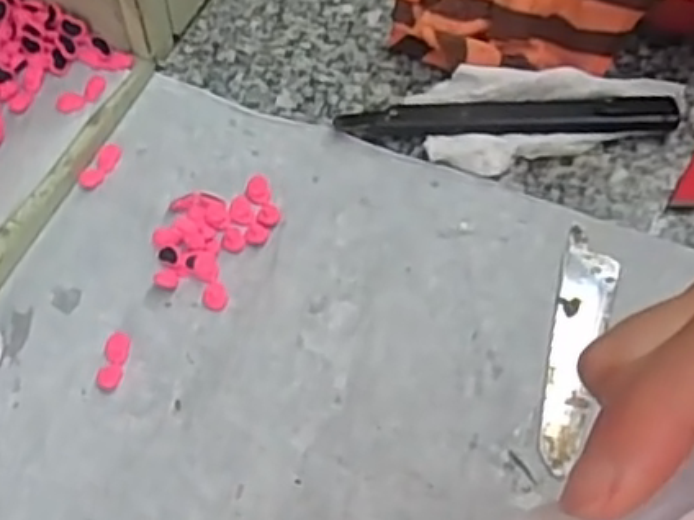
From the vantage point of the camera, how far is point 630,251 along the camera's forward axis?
0.394 meters

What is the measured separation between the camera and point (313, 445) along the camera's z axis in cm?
34.8

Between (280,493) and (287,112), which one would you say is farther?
(287,112)

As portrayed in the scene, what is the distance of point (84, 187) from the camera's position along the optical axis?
1.307ft

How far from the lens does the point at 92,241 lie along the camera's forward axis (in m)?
0.386

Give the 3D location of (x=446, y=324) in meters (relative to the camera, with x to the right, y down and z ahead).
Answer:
(0.038, 0.026, 0.374)

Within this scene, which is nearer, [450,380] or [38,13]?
[450,380]

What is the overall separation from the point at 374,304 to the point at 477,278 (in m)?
0.043

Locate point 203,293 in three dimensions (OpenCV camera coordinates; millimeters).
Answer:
(-59, 14, 376)

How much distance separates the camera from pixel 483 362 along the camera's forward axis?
36.7 centimetres

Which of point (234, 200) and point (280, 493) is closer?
point (280, 493)

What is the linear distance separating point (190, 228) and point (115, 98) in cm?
7.4

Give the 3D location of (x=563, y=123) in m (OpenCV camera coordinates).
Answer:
(0.089, -0.056, 0.413)

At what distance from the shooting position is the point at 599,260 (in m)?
0.390

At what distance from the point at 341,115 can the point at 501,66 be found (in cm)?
7.2

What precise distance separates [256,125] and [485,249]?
0.378ft

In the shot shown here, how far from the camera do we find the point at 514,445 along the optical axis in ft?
1.152

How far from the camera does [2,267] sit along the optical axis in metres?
0.371

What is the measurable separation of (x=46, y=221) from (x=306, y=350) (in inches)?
5.01

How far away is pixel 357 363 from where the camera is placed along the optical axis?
14.34 inches

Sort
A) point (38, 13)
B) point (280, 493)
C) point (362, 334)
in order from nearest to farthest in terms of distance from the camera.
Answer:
point (280, 493) → point (362, 334) → point (38, 13)

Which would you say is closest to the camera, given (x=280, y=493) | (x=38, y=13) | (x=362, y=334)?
(x=280, y=493)

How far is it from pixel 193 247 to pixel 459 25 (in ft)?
0.515
